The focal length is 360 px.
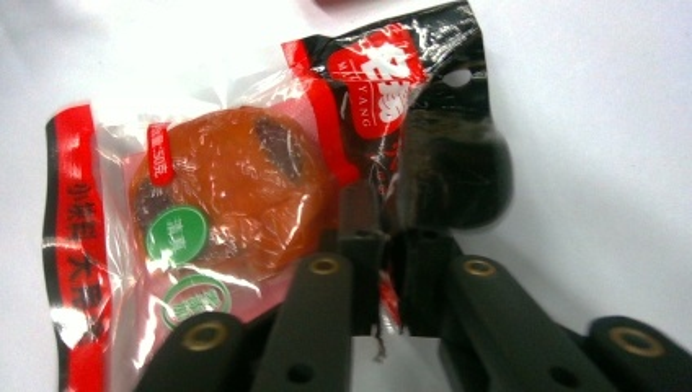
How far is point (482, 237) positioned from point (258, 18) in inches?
5.46

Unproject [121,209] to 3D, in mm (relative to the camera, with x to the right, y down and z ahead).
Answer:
(-67, 4, 106)

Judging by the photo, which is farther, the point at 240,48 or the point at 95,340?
the point at 240,48

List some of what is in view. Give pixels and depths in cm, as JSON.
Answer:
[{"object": "red-and-black snack packet", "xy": [245, 188], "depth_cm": 10.2}]

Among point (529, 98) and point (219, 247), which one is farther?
point (529, 98)

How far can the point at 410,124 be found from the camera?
0.090 meters

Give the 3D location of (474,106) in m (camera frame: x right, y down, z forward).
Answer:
(0.034, -0.024, 0.094)

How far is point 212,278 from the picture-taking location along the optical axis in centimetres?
9.5

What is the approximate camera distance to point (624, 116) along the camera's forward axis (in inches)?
4.73

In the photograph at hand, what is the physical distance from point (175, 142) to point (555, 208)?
120mm

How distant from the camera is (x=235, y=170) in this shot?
0.104 m

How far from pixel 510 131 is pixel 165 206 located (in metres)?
0.114

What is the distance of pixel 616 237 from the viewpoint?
0.104 metres

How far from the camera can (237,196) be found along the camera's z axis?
101mm

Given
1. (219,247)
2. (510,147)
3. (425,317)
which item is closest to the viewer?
(425,317)

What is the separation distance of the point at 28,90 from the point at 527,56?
0.221 metres

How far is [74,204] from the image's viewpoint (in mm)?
106

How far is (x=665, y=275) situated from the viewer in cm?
9.9
